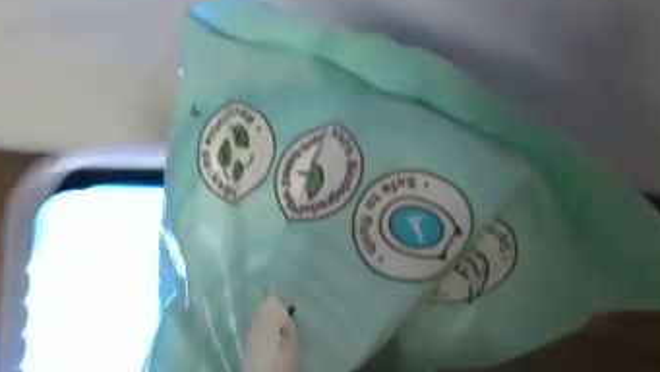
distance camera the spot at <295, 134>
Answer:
97 mm
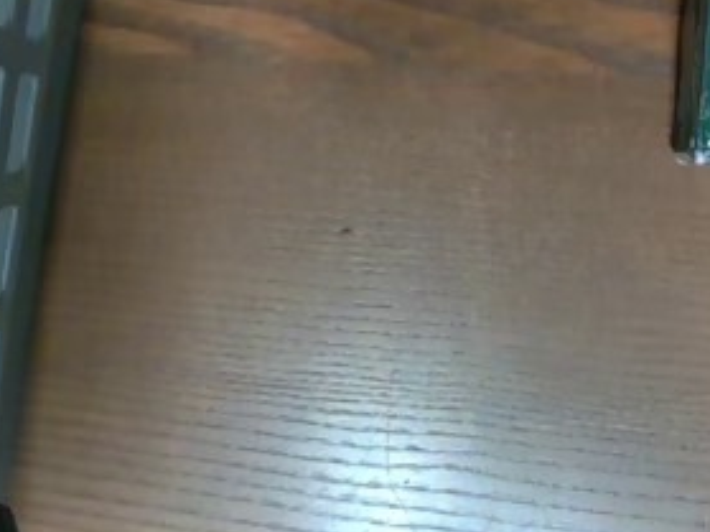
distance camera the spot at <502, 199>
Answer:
263 mm
